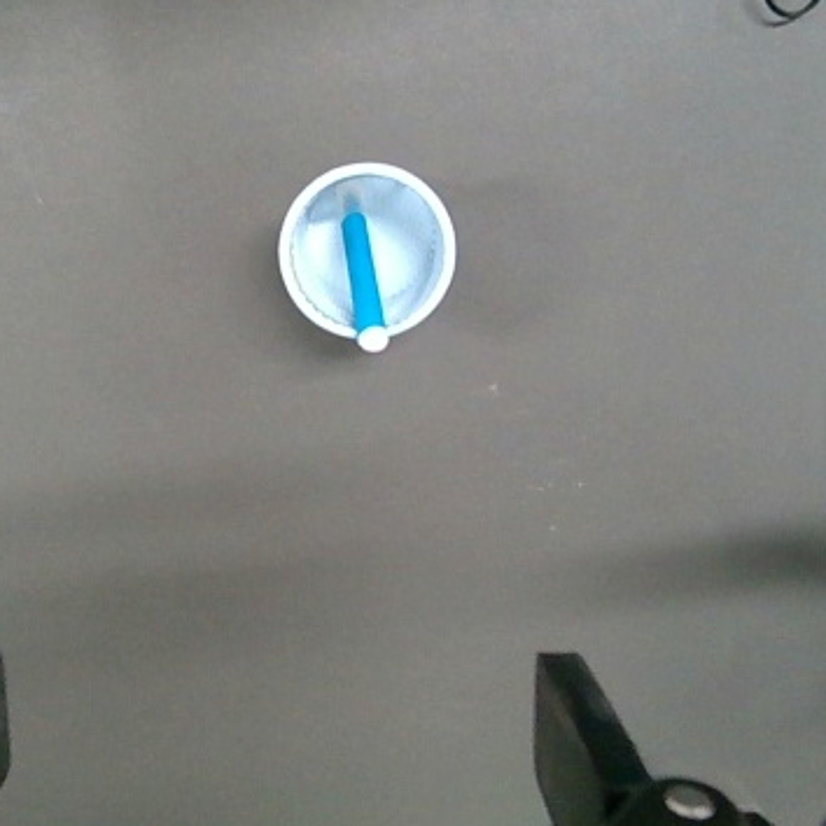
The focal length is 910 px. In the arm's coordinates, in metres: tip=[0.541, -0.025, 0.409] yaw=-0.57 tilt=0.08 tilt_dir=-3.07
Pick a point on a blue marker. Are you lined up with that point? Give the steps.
Blue marker: at (369, 327)
Where the gripper would land: (332, 352)
Gap right in the image: about 0.022 m
Gap up in the image: about 0.030 m
Image right, in the arm's axes = (cos(yaw), sin(yaw)) = (cos(-0.57), sin(-0.57)) = (0.842, -0.540)
Image up, in the arm's axes = (-sin(yaw), cos(yaw)) = (0.540, 0.842)
Move = gap right * image right + gap up * image up = 0.022 * (0.842, -0.540) + 0.030 * (0.540, 0.842) = (0.035, 0.013) m
Goal = tip + move = (0.541, -0.025) + (0.035, 0.013) = (0.576, -0.012) m
Length of the move = sqrt(0.035^2 + 0.013^2) = 0.037 m
Lined up (within 0.02 m)? 0.037 >= 0.02, so no
